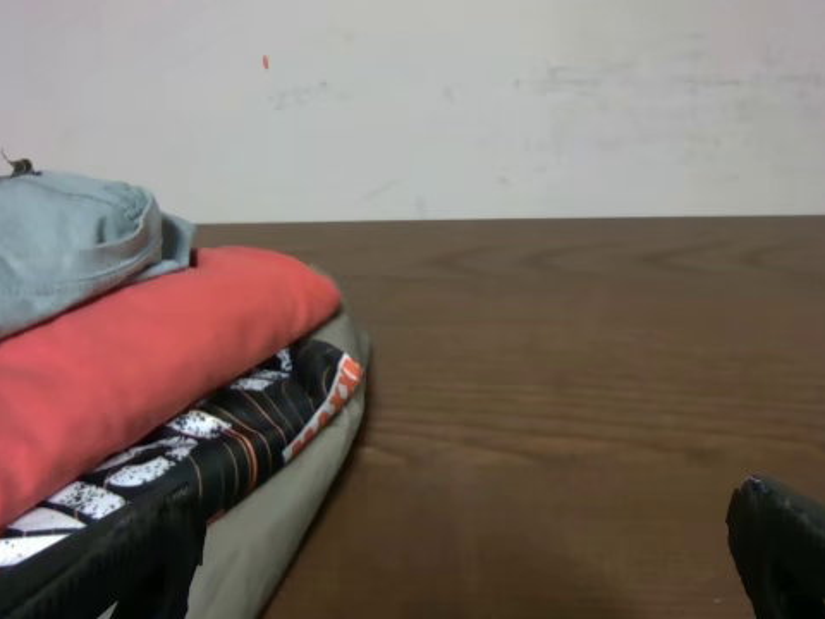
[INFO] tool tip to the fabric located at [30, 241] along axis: 17.5 cm
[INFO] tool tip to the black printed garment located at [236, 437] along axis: 13.5 cm
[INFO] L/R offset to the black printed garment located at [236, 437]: left 10.8 cm
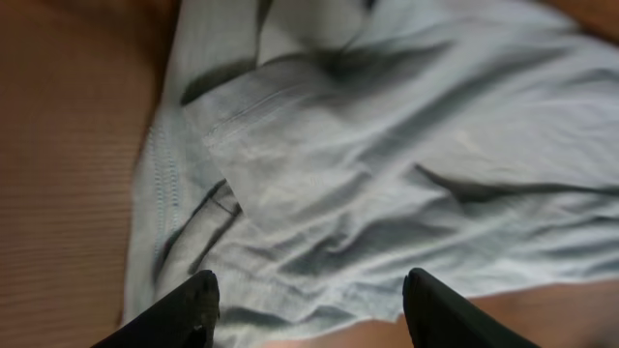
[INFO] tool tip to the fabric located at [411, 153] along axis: 10.5 cm
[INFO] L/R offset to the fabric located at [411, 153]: right 6.0 cm
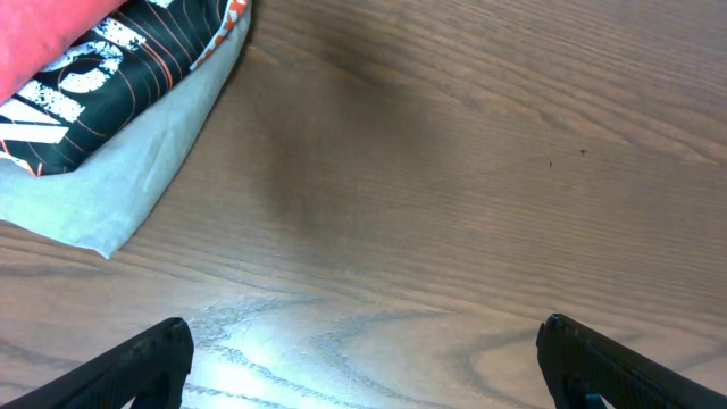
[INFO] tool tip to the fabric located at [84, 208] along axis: 14.2 cm
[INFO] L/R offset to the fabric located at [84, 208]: left 18.4 cm
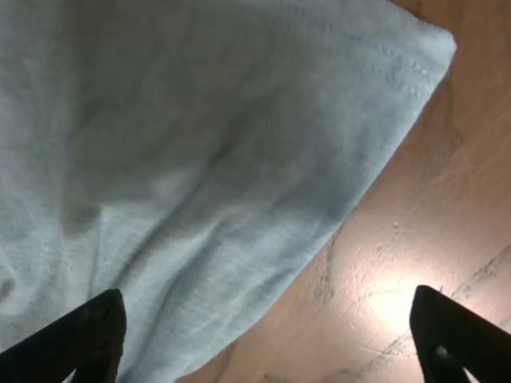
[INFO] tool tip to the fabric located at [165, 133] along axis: 5.4 cm
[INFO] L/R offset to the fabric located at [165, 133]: left 3.7 cm
